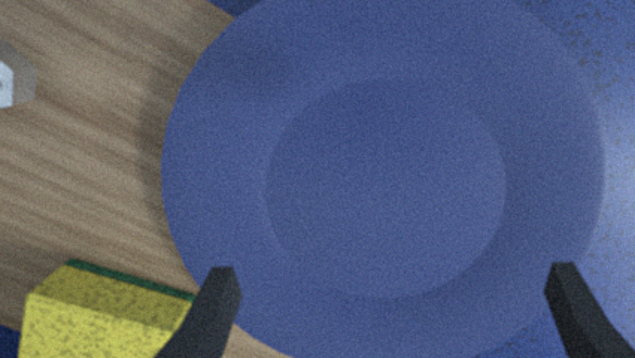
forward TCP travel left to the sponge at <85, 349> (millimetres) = 34
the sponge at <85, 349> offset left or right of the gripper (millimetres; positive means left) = +146
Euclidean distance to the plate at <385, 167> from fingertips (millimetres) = 89
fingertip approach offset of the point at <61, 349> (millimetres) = 33
